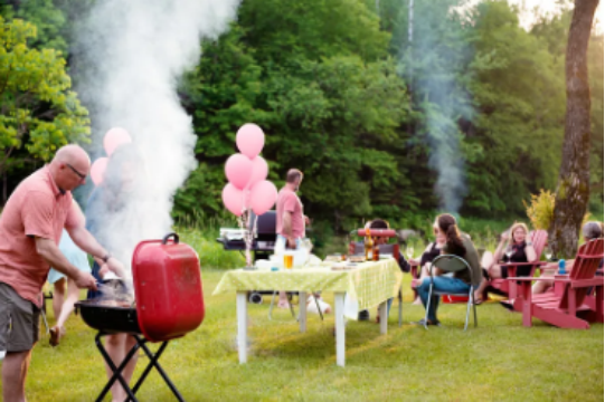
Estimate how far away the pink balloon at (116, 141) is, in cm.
681.2
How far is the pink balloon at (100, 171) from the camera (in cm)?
717.6
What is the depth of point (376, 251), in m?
6.098
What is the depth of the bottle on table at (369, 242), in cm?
601.6
